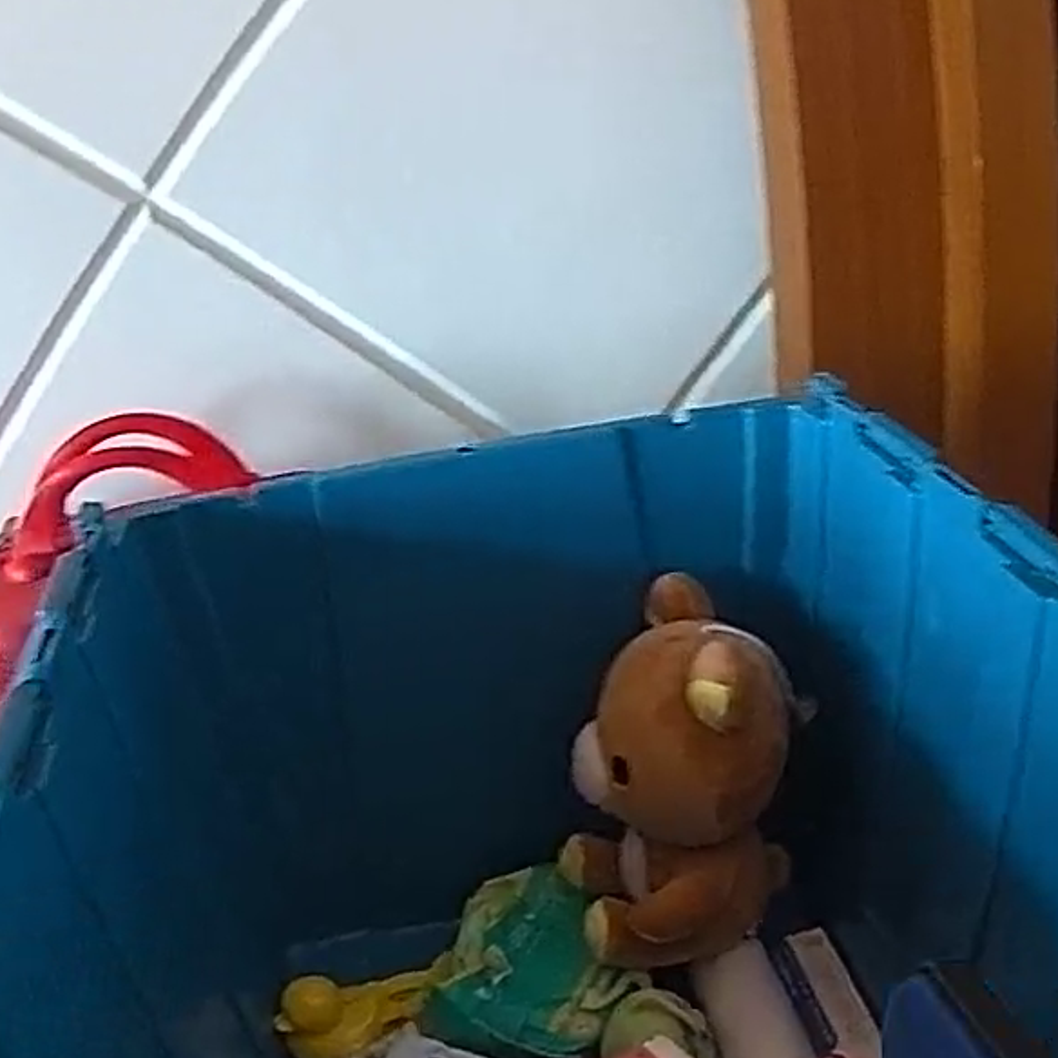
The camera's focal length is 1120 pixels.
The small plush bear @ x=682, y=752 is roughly 10.6 cm across.
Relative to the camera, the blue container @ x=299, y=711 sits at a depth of 62.5 cm.
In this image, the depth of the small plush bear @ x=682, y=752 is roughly 51.0 cm.
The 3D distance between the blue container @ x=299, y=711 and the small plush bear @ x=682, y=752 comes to 22.1 cm.
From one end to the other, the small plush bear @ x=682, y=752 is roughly 20.5 cm.
